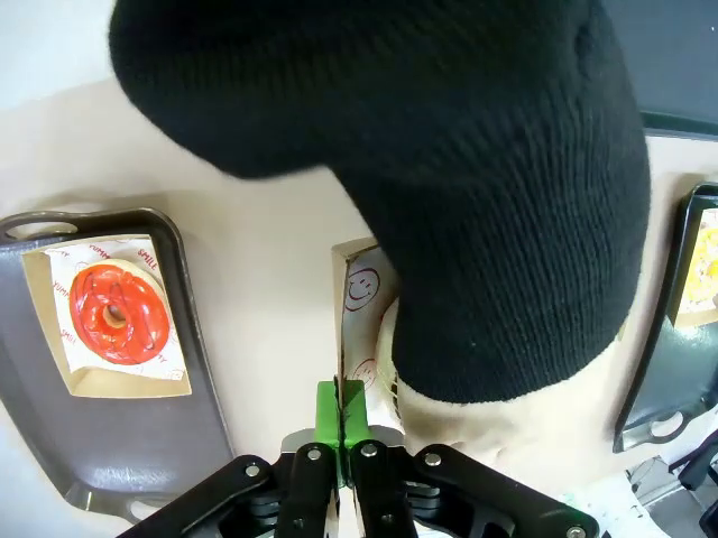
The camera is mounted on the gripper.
Prompt: Tell me the distance from the viewpoint to the surface at <669, 230>. Report lengths in centimeters. Digits only.
Response: 35.6

Prompt: The surface at <91, 45> is it farther from camera than the surface at <571, 435>? Reply YES or NO.
Response: NO

Prompt: i need the depth for the surface at <74, 189>
Report lengths in centimeters. Digits only.
Response: 27.5

Prompt: What distance is the surface at <149, 371> from the camera at in centimeters? Digits only.
Response: 31.4

